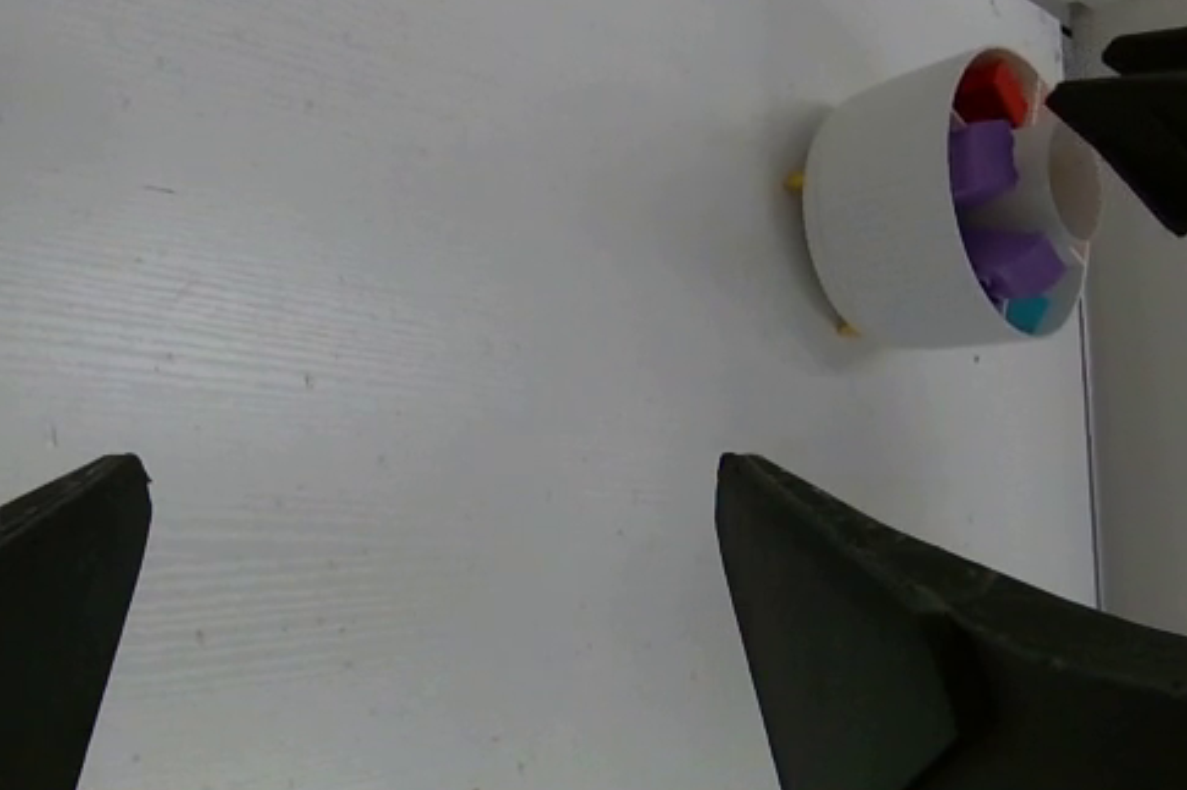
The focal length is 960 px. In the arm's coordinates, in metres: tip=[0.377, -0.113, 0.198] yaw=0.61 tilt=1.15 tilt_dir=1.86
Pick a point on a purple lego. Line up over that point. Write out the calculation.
Purple lego: at (985, 172)
Going straight down, the gripper lands at: (104, 500)
Offset right in the image ≈ 0.349 m
Offset up in the image ≈ 0.145 m
Image right, in the arm's axes = (cos(yaw), sin(yaw)) = (cos(0.61), sin(0.61)) = (0.820, 0.573)
Image up, in the arm's axes = (-sin(yaw), cos(yaw)) = (-0.573, 0.820)
Move = offset right * image right + offset up * image up = 0.349 * (0.820, 0.573) + 0.145 * (-0.573, 0.820) = (0.203, 0.319) m
Target = tip + move = (0.377, -0.113) + (0.203, 0.319) = (0.580, 0.206) m
Length of the move = sqrt(0.203^2 + 0.319^2) = 0.378 m
Lined up already (within 0.02 m)? 0.378 >= 0.02, so no
